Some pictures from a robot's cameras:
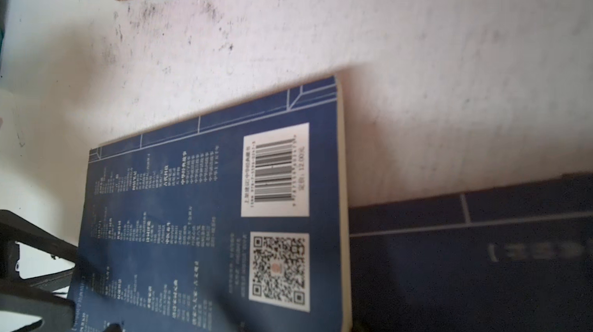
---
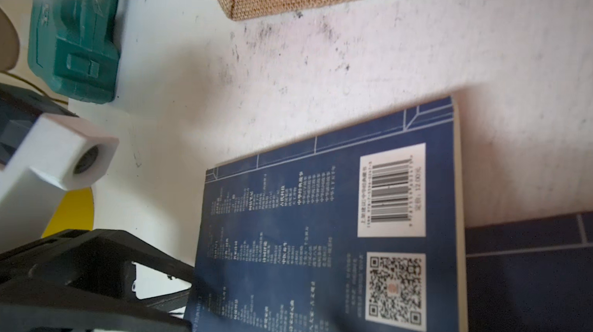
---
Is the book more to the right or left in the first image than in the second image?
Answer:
Left
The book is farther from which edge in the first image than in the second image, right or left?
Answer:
Right
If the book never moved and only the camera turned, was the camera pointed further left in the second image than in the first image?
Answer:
Yes
